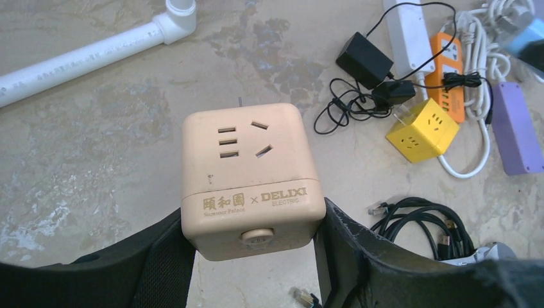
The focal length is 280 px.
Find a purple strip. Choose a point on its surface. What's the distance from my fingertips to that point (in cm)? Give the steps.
Where the fingertips would meet: at (261, 201), depth ≈ 14.8 cm
Purple strip: at (513, 128), depth ≈ 44.9 cm
Forward = object depth - fingertip depth = 44.9 - 14.8 = 30.1 cm
Right of the fingertips ≈ 39.9 cm
Down from the fingertips ≈ -7.0 cm
Distance = √(forward² + right² + down²) = √(30.1² + 39.9² + (-7.0)²) = 50.5 cm
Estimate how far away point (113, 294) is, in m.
0.06
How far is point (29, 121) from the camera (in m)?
0.29
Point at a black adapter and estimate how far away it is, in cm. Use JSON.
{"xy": [364, 59], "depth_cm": 39.1}
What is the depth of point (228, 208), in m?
0.10
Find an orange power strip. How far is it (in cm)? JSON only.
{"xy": [449, 70], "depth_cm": 43.7}
